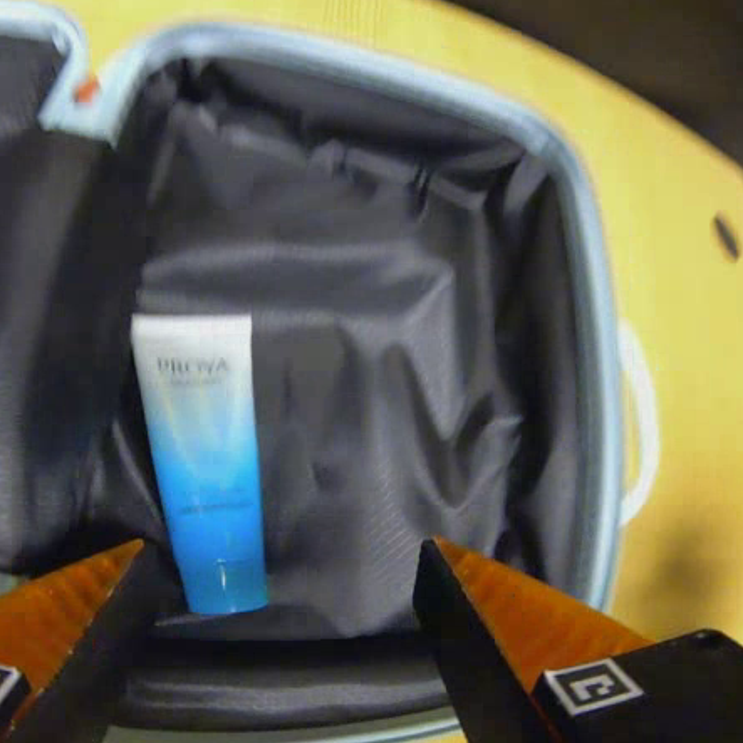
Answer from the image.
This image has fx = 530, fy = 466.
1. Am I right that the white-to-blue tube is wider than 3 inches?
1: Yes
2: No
2
